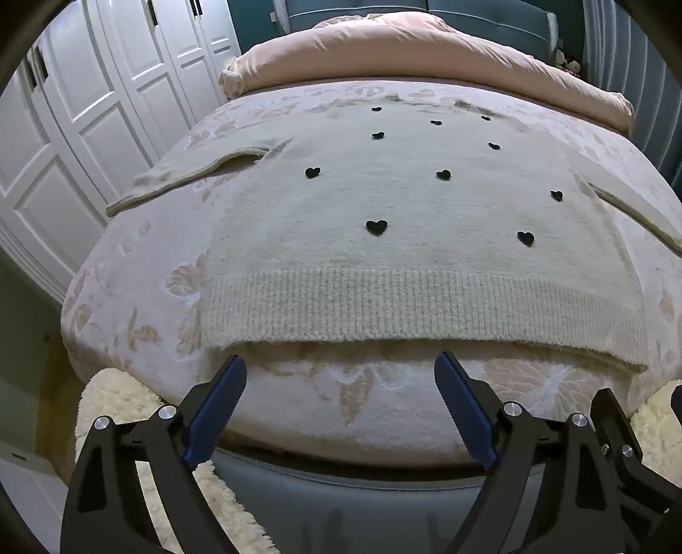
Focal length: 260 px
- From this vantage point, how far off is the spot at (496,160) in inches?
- about 11.4 in
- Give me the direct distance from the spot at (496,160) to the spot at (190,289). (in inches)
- about 16.3 in
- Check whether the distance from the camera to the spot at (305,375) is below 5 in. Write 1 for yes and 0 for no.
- 0
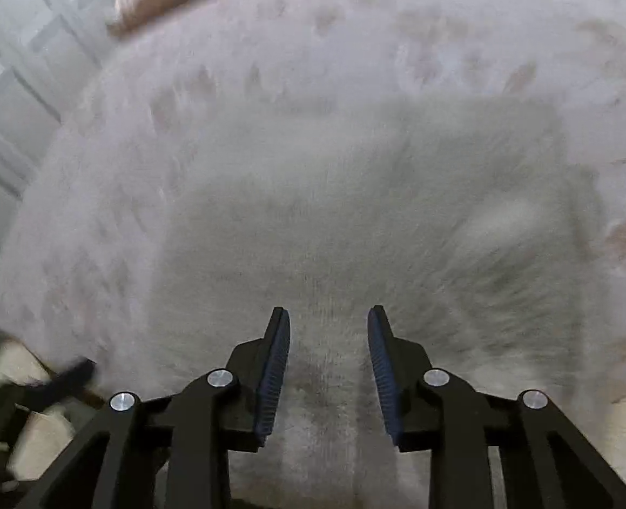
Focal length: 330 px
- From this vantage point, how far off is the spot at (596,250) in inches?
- about 5.9 in
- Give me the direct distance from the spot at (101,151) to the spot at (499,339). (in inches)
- about 21.4 in
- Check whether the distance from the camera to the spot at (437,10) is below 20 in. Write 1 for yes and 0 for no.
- 1
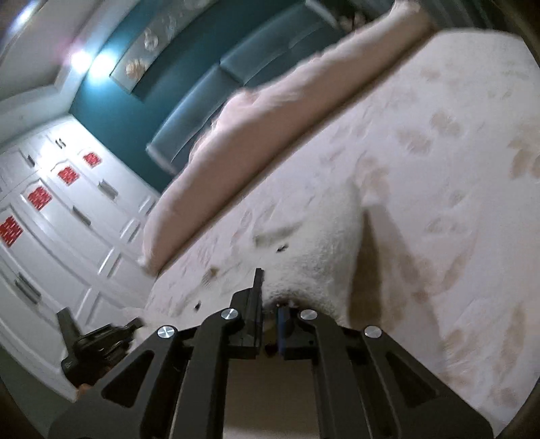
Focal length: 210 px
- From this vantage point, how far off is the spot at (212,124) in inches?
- about 55.8 in
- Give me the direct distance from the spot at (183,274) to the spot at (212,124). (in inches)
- about 48.5 in
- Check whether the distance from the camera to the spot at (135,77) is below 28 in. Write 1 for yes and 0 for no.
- 0
